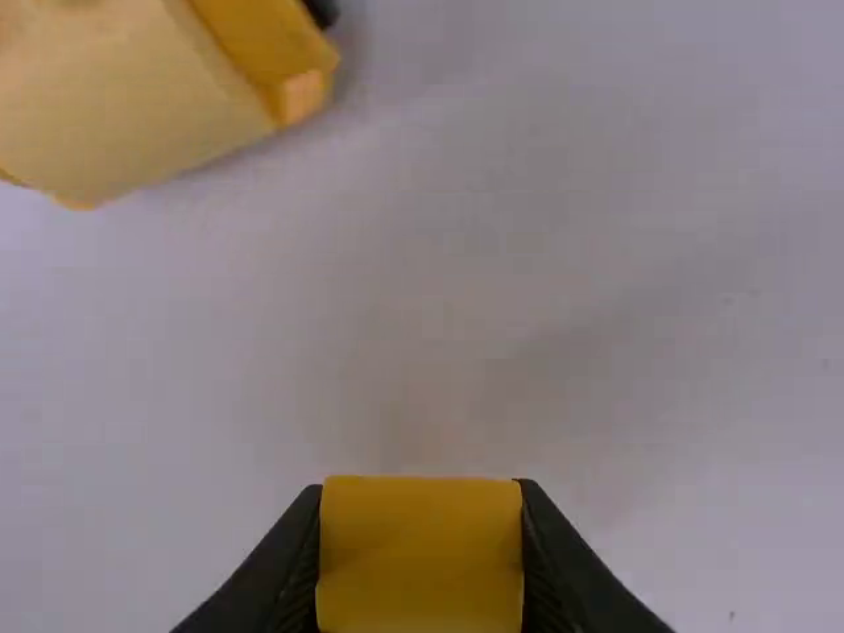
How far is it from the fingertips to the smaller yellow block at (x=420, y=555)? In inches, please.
0.7 inches.
